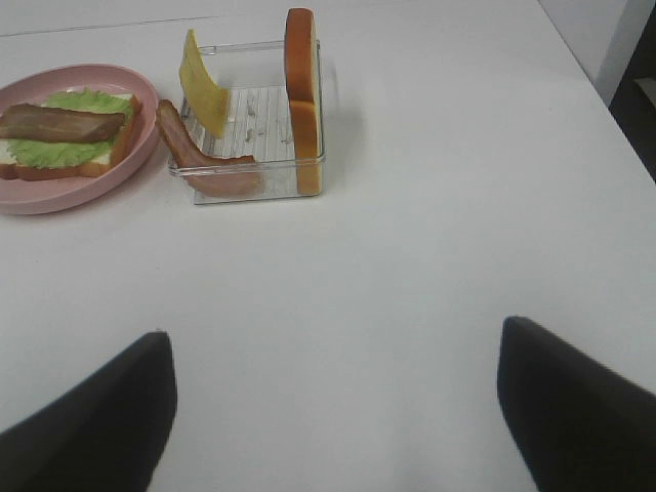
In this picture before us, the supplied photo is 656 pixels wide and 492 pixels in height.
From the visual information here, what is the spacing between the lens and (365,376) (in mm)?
347

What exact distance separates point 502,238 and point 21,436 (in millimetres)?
388

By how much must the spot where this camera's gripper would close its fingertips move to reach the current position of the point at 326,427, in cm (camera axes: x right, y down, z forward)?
(-0.1, 9.7, 20.7)

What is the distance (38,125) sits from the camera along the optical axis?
49.1cm

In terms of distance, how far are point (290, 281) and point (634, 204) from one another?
0.293 meters

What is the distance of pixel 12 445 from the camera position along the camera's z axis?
0.074m

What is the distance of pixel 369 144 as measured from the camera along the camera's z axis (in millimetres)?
500

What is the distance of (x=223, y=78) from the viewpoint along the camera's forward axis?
565 mm

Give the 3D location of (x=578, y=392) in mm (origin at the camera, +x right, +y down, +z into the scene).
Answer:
(42, 28, 87)

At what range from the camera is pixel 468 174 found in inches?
18.31

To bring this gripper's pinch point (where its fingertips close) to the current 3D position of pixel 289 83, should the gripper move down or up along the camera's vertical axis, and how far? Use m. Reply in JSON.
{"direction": "up", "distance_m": 0.138}

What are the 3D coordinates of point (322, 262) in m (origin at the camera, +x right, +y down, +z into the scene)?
(-0.004, 0.029, 0.411)

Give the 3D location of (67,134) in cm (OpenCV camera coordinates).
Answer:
(-24.4, -8.6, 48.3)

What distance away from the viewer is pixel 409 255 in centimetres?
41.1

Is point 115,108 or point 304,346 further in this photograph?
point 115,108

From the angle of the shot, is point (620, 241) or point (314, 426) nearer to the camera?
point (314, 426)

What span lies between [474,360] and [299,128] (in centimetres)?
21.5

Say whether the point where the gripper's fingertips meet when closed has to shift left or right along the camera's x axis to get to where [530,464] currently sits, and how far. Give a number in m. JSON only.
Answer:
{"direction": "right", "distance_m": 0.042}

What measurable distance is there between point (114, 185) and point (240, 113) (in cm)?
15.0

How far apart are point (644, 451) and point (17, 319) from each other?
1.416ft

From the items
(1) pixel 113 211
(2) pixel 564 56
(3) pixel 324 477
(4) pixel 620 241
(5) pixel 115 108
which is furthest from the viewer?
(2) pixel 564 56

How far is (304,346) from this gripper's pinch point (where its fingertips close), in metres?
0.251

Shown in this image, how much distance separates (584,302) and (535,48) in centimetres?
33.4

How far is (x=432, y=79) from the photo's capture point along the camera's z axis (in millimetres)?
561

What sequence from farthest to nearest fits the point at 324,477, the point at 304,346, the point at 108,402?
the point at 304,346
the point at 324,477
the point at 108,402

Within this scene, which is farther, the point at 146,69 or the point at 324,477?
the point at 146,69

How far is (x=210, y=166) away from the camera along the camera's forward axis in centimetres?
42.5
